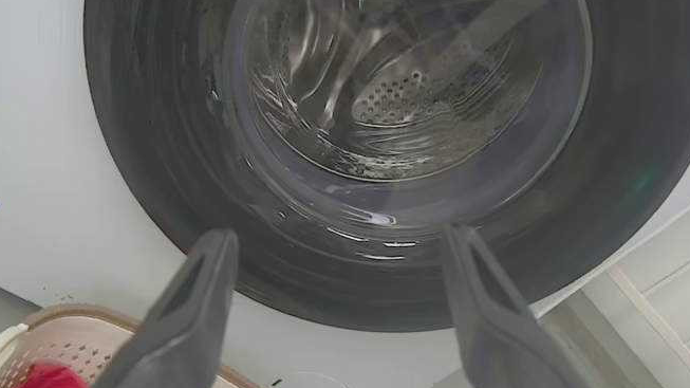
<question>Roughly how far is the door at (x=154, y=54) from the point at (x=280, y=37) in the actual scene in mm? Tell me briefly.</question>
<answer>Somewhere around 109mm.</answer>
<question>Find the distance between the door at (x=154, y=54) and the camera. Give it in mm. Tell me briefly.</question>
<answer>401mm, roughly.</answer>
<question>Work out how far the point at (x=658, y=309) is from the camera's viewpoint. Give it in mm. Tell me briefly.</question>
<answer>Maybe 1755mm.</answer>
